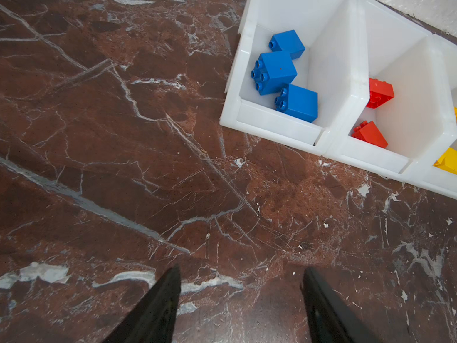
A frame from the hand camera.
Q: Looking through the camera, which side of the blue brick seen at (x=298, y=101) does the yellow brick seen at (x=450, y=162) not sit on, right or left?
A: left
Q: Drag the yellow brick seen at (x=450, y=162) horizontally toward the nearest side edge of the frame. Which of its sides is at the front, right or left?
A: right
